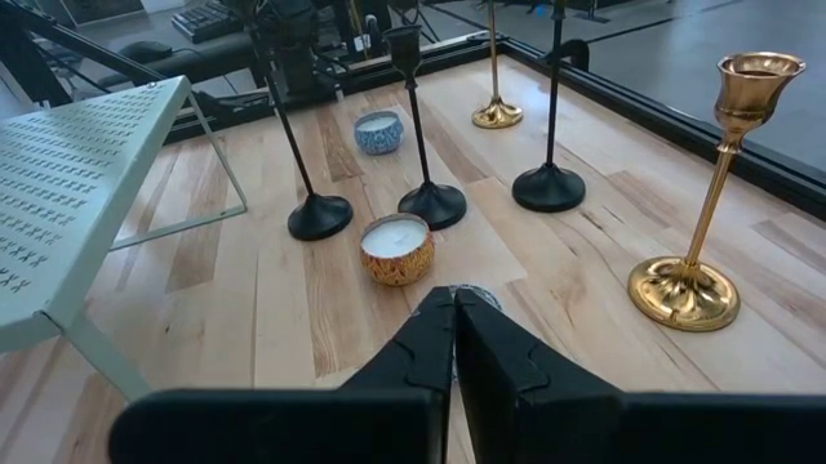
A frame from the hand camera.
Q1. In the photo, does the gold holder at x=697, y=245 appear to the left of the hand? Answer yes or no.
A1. no

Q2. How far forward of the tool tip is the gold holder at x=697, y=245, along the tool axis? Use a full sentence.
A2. Along the gripper's pointing direction, the gold holder at x=697, y=245 lies ahead of the fingertips by 14.7 centimeters.

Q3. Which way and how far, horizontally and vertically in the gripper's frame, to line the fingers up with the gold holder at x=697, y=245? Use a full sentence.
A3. In the tool frame, pointing the fingers straight at the gold holder at x=697, y=245 calls for a shift of 16.8 centimeters to the right and 4.3 centimeters down.

